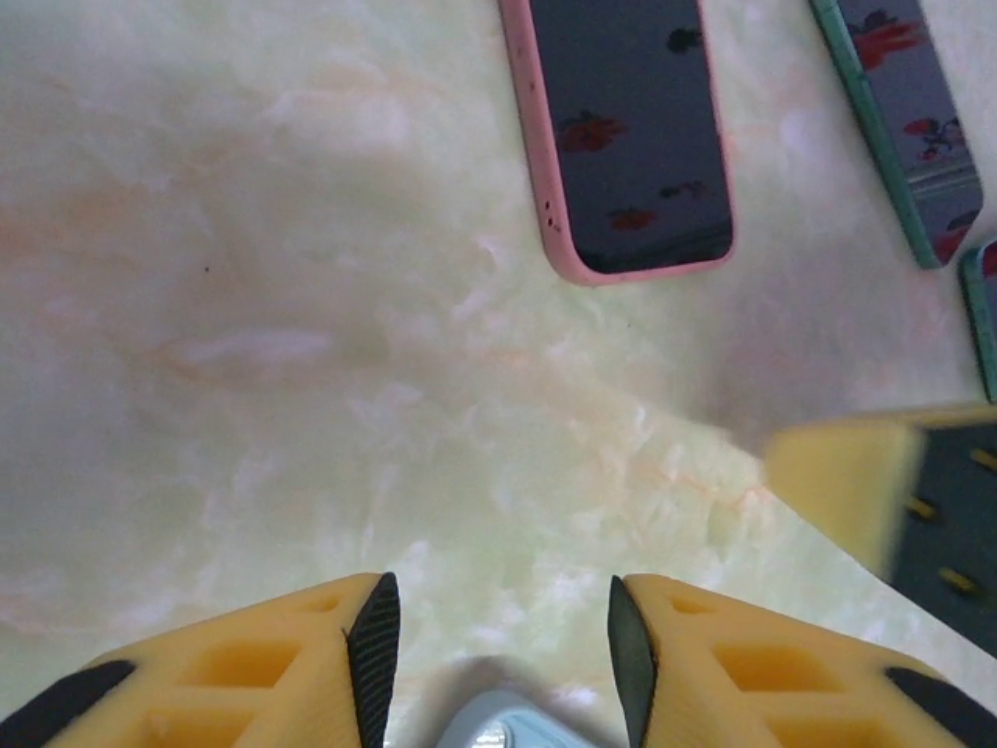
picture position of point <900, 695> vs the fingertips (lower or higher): Lower
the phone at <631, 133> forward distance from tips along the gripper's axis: 0.12 m
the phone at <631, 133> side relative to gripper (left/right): Right
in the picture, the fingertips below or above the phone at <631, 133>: Below
